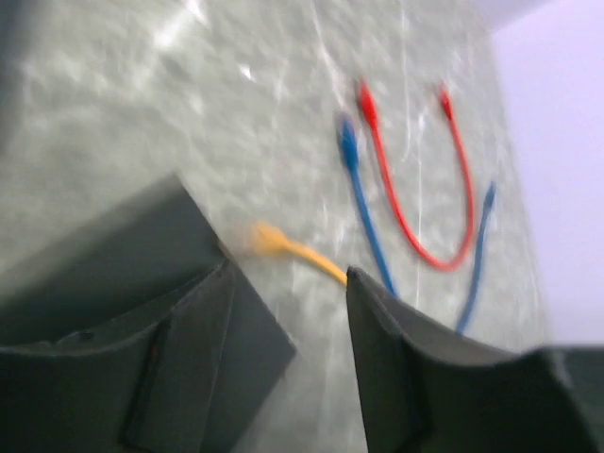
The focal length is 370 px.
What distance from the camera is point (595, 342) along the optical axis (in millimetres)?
585

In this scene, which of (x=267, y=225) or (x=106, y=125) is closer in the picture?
(x=106, y=125)

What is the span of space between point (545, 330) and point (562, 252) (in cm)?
13.5

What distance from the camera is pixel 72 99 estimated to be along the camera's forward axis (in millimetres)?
143

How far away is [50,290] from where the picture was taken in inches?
5.05

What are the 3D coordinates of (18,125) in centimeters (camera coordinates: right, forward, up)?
(-10.0, 12.9, 3.7)

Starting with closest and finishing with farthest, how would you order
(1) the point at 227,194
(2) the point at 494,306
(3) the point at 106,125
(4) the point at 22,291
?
1. (4) the point at 22,291
2. (3) the point at 106,125
3. (1) the point at 227,194
4. (2) the point at 494,306

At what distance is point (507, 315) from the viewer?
476 mm

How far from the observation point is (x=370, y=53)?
328mm

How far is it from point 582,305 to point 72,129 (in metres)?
0.73

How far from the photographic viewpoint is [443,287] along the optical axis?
13.84 inches

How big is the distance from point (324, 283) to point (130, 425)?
0.551 feet

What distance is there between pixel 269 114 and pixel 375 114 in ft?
0.35

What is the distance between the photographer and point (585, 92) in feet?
1.97

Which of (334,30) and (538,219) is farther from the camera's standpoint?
(538,219)

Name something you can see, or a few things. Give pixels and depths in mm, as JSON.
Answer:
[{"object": "dark slab", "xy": [104, 250], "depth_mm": 142}, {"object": "yellow plug", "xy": [269, 241], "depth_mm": 204}]

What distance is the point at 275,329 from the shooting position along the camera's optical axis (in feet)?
0.64

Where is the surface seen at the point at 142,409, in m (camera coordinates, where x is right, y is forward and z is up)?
(-0.031, 0.073, -0.036)
